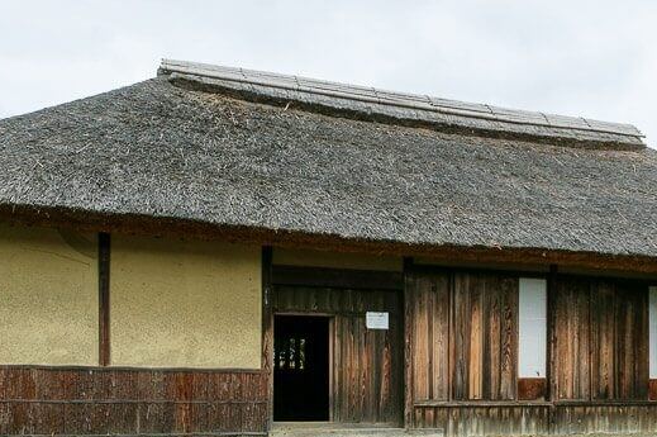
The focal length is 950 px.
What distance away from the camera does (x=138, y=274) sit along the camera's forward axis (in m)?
10.8

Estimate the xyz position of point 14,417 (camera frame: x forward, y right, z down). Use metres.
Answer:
(10.30, -3.31, 2.10)

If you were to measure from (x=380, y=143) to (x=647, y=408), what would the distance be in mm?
5349

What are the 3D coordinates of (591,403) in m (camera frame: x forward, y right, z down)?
(12.81, 3.61, 2.54)

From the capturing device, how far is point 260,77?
1490 cm

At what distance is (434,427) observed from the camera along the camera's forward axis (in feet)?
39.6

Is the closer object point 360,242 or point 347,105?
point 360,242

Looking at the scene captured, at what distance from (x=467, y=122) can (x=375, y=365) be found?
5.06 meters

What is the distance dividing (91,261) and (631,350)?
7456 mm

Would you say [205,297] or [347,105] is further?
[347,105]

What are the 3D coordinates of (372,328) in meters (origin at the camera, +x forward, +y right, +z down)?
(12.07, 0.57, 1.40)

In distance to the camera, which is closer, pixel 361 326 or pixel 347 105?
pixel 361 326

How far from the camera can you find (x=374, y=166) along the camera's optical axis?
12.5 metres

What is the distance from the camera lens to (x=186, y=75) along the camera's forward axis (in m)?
13.9

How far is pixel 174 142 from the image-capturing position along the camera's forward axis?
11.6 metres

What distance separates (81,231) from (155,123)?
1981 millimetres

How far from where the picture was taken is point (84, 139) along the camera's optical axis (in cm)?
1102

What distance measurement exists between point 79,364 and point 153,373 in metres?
0.80

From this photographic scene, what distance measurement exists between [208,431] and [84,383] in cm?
147

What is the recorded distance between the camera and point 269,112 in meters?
13.7

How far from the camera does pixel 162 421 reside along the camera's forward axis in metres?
10.7
